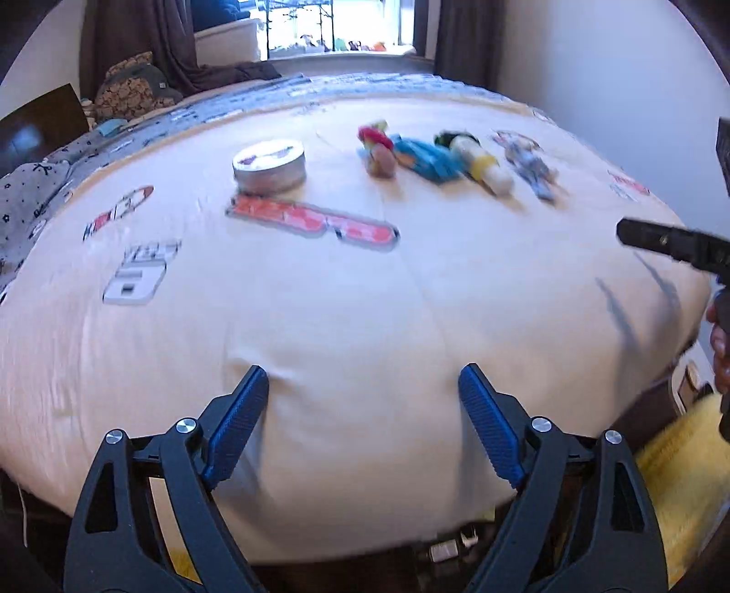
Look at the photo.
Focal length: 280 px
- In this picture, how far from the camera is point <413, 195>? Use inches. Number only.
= 8.6
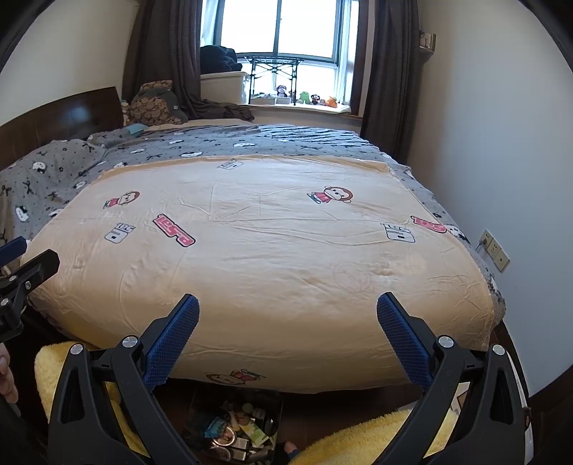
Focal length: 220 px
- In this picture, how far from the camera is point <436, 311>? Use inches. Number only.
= 10.7
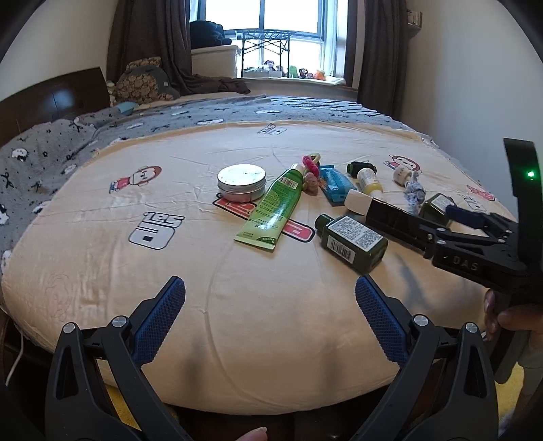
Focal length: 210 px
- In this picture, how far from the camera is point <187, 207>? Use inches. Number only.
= 10.6
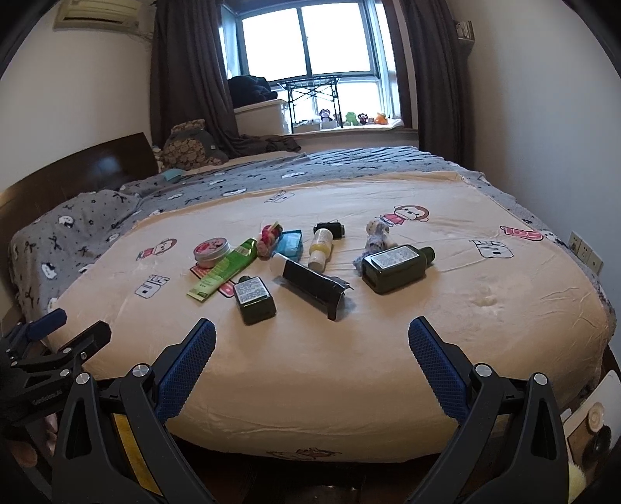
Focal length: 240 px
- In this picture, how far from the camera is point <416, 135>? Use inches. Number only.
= 60.2
